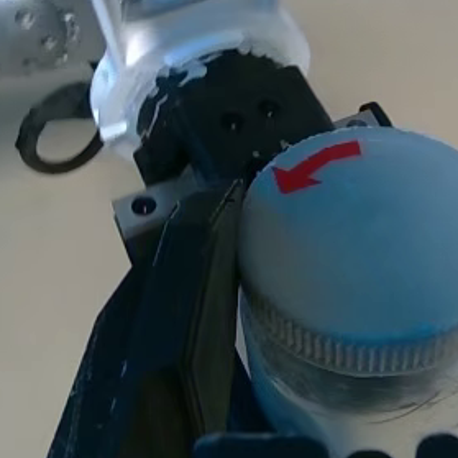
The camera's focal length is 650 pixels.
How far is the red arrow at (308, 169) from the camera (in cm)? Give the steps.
Actual span ≈ 1.8 cm
Edges: (278, 182), (360, 149)
Apparent span = √((360 - 278)² + (182 - 149)²) = 88 px
Depth = focal length × actual span / apparent span = 650 × 1.8 / 88 = 13.3 cm
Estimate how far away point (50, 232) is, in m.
0.31
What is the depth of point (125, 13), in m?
0.17
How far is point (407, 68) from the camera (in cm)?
40.1
